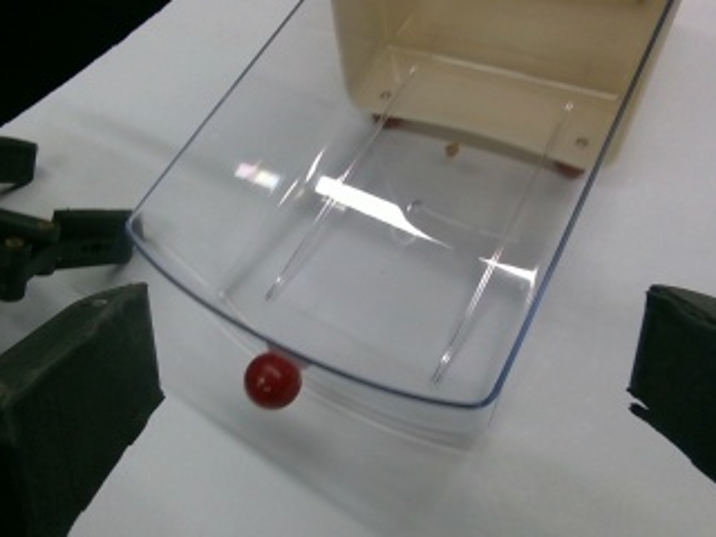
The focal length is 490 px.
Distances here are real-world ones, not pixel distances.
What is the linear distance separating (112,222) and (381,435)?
0.139 meters

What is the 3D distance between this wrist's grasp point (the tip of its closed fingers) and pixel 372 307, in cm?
8.1

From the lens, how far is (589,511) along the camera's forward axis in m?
0.145

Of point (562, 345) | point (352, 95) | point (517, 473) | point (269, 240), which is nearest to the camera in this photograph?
point (517, 473)

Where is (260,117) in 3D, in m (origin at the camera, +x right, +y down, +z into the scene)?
(-0.054, -0.084, 0.270)

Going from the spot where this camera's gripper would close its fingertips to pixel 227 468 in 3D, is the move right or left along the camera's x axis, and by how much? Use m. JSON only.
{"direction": "left", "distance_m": 0.052}

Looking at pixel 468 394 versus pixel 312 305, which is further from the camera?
pixel 312 305

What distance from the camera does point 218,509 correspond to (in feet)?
0.517

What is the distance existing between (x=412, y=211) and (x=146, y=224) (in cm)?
12.8

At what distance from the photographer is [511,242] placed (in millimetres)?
202

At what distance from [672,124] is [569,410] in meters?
0.154

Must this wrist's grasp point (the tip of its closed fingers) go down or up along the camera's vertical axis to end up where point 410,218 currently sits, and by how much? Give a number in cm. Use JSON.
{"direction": "up", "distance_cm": 3.1}

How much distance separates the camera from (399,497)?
15.3 cm

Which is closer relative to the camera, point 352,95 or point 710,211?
point 710,211

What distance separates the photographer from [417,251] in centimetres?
20.5

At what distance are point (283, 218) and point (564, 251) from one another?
0.123m

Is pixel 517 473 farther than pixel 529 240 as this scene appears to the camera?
No

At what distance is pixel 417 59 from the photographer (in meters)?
0.268

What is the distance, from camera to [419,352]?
18.0 centimetres

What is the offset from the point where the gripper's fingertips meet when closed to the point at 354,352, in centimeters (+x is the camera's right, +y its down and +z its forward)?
(-0.9, 2.3, 7.1)

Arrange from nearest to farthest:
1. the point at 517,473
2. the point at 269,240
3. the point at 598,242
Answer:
the point at 517,473
the point at 598,242
the point at 269,240

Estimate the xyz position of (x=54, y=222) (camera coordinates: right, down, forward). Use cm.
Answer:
(-11.5, -1.7, 18.1)

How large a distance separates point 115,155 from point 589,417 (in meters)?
0.262

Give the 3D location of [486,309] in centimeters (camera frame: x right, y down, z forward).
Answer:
(4.9, 1.6, 18.6)

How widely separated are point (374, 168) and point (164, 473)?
158 mm

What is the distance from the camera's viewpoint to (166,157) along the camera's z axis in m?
0.260

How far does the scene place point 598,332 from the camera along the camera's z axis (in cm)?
17.6
